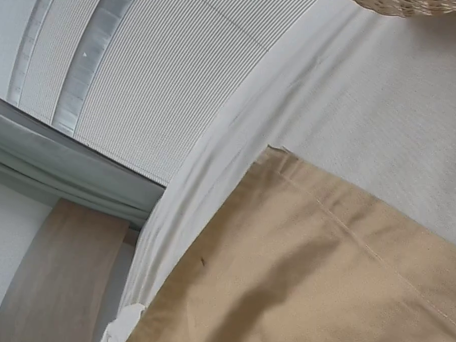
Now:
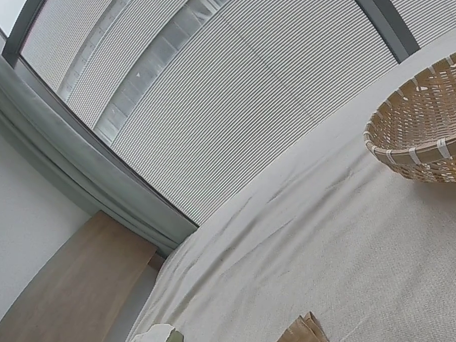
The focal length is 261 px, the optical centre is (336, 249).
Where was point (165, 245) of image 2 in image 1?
[137, 217]
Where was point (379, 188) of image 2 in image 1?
[359, 60]
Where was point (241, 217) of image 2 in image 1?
[201, 161]
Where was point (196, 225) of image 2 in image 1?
[165, 186]
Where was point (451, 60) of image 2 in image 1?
out of view
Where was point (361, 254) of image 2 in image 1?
[349, 146]
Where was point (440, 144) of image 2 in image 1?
out of view
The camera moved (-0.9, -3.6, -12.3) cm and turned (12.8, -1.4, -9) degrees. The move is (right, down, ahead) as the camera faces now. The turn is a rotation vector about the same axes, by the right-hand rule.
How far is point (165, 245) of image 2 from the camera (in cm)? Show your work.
Same point in image 1: (137, 217)
Lens distortion: too large to triangulate
Depth ~ 127.1 cm
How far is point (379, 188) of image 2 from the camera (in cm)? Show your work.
Same point in image 1: (359, 60)
Lens distortion: too large to triangulate
Depth ~ 38.0 cm
